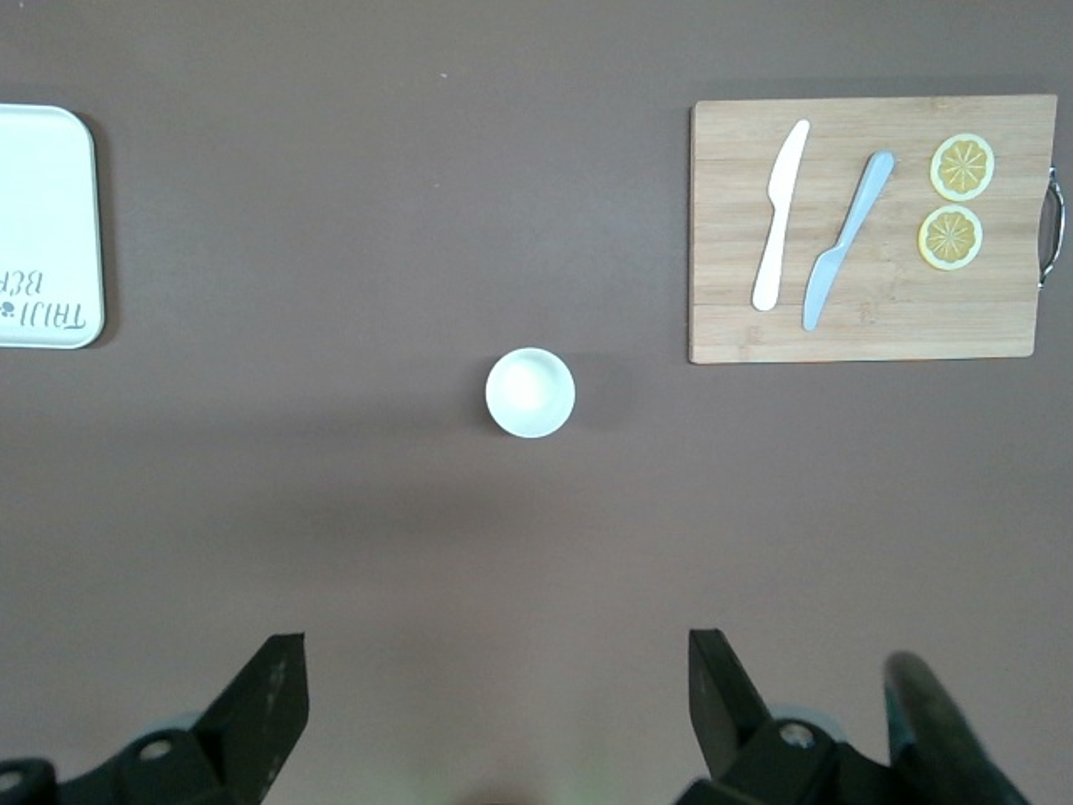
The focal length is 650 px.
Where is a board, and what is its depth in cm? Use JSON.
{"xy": [872, 230], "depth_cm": 60.8}
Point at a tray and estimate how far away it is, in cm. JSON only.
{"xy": [46, 227], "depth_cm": 60.4}
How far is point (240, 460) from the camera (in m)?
0.645
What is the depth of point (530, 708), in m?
0.685
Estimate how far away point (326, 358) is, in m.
0.631
